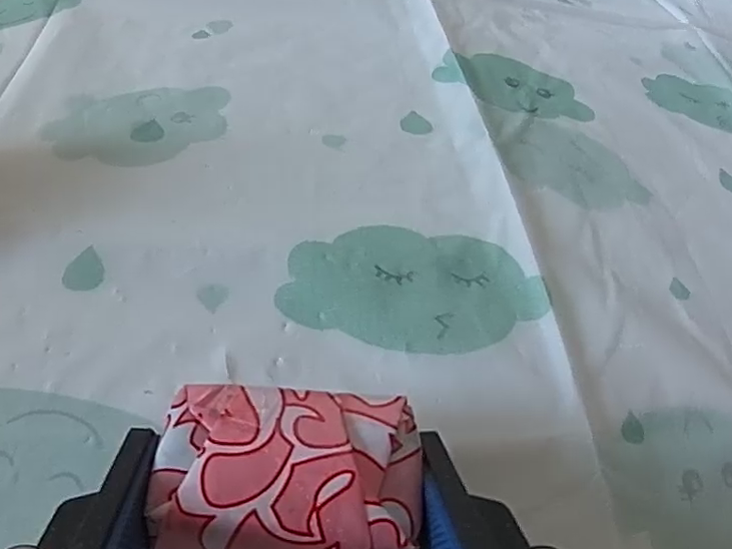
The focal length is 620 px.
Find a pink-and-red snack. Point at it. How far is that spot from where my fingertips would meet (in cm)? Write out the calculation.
Where the fingertips would meet: at (286, 449), depth ≈ 12.9 cm
Pink-and-red snack: at (294, 486), depth ≈ 9.7 cm
Forward = object depth − fingertip depth = 9.7 − 12.9 = -3.2 cm
Right of the fingertips ≈ 0.1 cm
Down from the fingertips ≈ -0.3 cm
Total distance = √(forward² + right² + down²) = √((-3.2)² + 0.1² + (-0.3)²) = 3.2 cm
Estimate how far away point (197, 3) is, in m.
0.264
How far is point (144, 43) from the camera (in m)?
0.239
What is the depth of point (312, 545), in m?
0.094
